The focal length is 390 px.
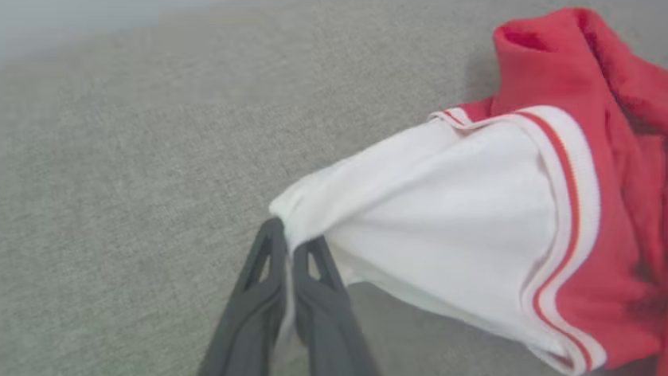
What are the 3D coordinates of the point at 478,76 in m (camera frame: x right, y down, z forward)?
(0.087, -0.068, 0.243)

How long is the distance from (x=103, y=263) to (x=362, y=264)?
0.118 metres

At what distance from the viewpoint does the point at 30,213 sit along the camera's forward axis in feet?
0.553

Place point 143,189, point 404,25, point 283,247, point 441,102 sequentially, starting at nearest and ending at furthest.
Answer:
point 283,247, point 143,189, point 441,102, point 404,25

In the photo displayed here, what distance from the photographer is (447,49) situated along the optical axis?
0.255 m

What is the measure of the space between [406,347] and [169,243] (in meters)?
0.109

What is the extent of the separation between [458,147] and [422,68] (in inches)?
5.66

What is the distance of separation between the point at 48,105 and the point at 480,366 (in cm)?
25.4

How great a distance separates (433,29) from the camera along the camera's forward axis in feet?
0.878

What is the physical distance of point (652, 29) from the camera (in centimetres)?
29.4

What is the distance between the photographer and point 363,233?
0.106 m

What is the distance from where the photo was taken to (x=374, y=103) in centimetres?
22.2

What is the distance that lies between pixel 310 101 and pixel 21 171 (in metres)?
0.152

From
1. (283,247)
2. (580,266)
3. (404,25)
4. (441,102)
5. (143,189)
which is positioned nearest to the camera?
(283,247)

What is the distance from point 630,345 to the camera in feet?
0.422

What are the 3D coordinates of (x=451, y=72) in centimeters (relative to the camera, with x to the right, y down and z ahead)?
(7.1, -7.0, 24.2)

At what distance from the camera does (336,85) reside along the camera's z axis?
228 millimetres

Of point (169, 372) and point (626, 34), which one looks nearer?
point (169, 372)

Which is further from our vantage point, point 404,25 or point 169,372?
point 404,25

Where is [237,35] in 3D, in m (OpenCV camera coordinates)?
(-0.063, -0.099, 0.252)

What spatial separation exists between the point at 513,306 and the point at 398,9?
8.89 inches

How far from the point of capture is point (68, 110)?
0.207 metres
